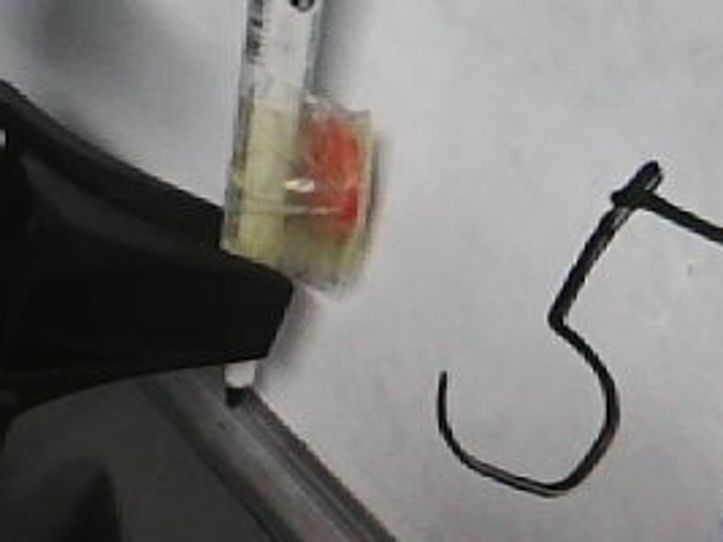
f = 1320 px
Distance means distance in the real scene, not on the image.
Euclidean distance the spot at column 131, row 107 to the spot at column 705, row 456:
18.5 centimetres.
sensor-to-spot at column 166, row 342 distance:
30.2 centimetres.
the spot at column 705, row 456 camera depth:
26.0 centimetres.
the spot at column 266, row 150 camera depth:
30.3 centimetres.
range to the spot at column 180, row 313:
29.9 centimetres.
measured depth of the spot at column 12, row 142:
29.7 centimetres.
